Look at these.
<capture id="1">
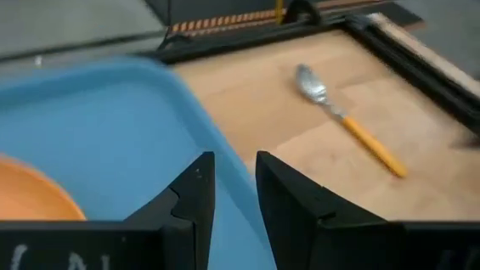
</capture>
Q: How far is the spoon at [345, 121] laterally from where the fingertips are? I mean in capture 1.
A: Right 16.6 centimetres
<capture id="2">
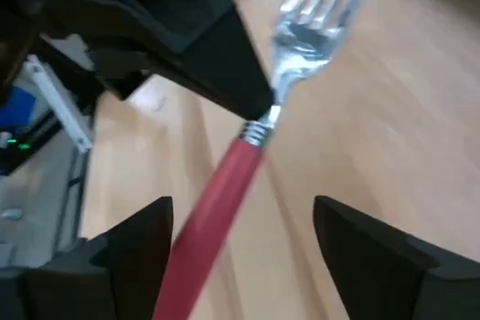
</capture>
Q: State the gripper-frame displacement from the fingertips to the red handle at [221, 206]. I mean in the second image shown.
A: Left 0.8 centimetres; up 0.2 centimetres; back 0.3 centimetres
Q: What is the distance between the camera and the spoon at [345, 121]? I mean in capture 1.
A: 36.2 centimetres
